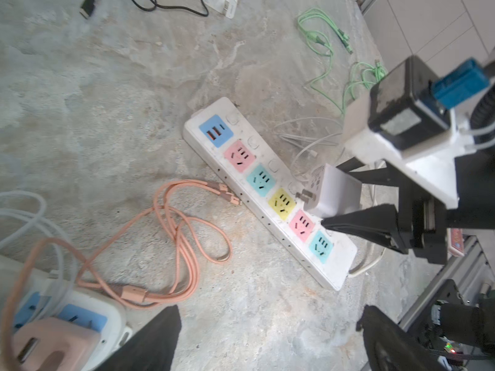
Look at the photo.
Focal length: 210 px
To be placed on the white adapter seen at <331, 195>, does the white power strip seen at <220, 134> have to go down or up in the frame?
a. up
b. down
b
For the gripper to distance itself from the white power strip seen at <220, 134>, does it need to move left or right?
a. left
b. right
b
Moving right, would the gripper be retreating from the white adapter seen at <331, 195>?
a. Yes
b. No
b
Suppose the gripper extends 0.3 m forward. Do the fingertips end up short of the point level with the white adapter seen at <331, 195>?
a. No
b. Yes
a
